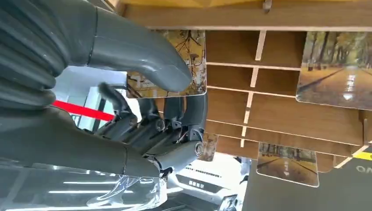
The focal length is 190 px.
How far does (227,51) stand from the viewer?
15.0 centimetres

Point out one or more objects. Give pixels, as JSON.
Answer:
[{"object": "tray", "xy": [281, 105]}, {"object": "tree-picture card", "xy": [195, 49]}]

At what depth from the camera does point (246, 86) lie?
166 millimetres

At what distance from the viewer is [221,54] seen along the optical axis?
0.149 m

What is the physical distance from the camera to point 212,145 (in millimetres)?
223

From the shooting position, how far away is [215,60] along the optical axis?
0.148 meters
